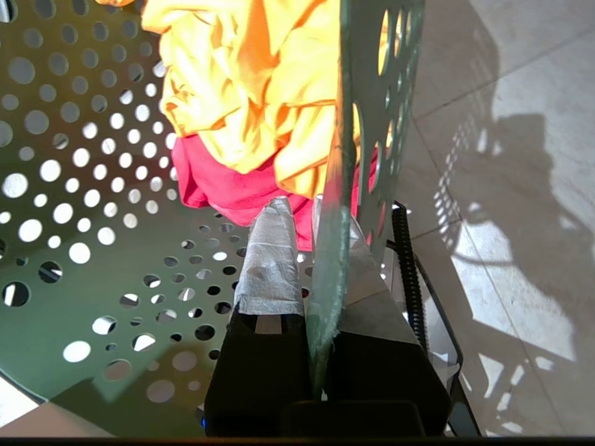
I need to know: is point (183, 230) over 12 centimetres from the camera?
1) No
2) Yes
2)

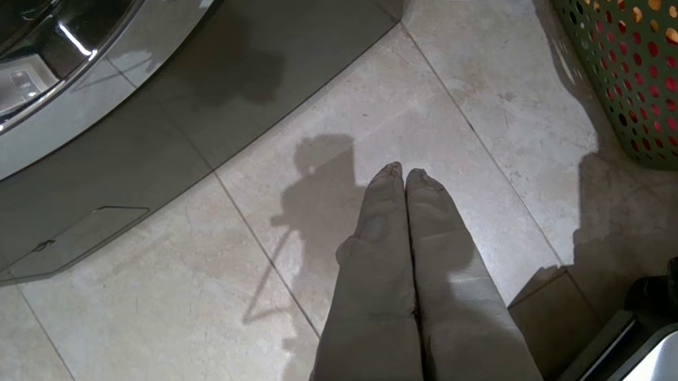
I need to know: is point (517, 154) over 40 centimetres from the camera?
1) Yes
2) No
1)

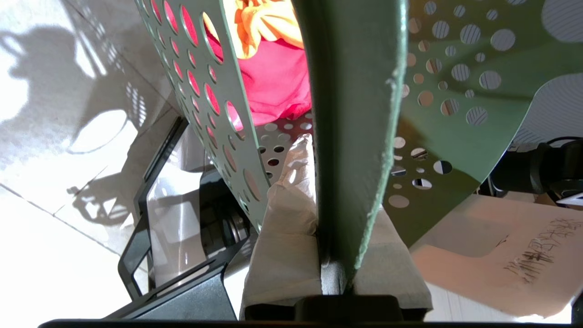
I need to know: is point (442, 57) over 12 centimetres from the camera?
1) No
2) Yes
2)

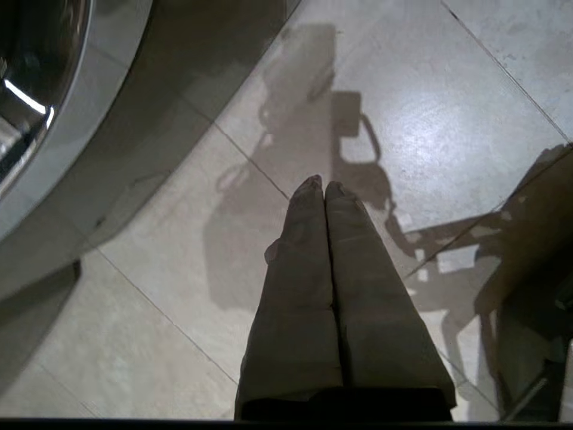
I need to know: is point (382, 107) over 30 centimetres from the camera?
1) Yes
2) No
1)

